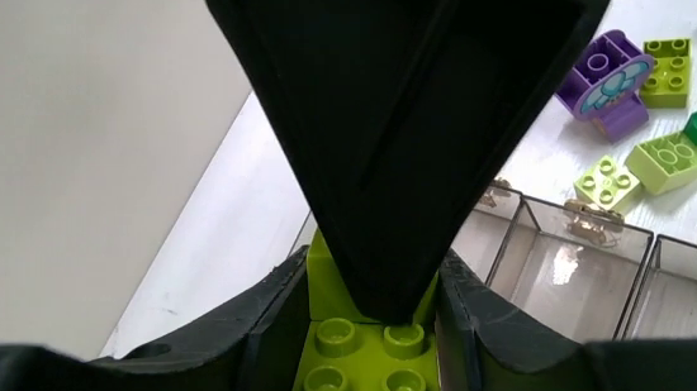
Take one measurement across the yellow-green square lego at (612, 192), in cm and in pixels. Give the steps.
Real size ≈ 3.6 cm
Edges: (588, 170), (628, 206)
Size in the image = √((628 − 588)² + (206 − 170)²) = 54 px
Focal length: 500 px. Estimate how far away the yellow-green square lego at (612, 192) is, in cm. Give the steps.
Distance = focal length × real size / size in the image = 500 × 3.6 / 54 = 33.3 cm
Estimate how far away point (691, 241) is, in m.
0.323
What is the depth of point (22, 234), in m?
0.421
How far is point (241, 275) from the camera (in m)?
0.473
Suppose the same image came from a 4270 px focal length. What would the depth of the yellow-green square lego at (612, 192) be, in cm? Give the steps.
Distance = focal length × real size / size in the image = 4270 × 3.6 / 54 = 284.7 cm
